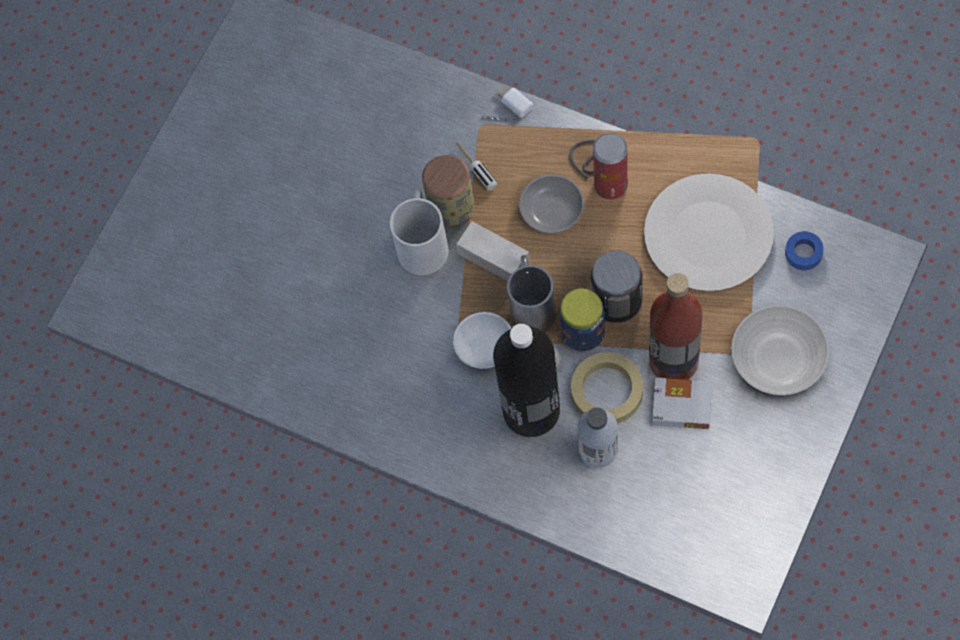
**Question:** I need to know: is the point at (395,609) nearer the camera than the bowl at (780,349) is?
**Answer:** Nope.

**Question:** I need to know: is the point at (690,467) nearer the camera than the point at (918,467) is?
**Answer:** Yep.

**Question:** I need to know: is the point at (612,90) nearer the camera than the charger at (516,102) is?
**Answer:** Nope.

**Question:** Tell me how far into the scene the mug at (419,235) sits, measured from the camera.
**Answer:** About 3.3 m.

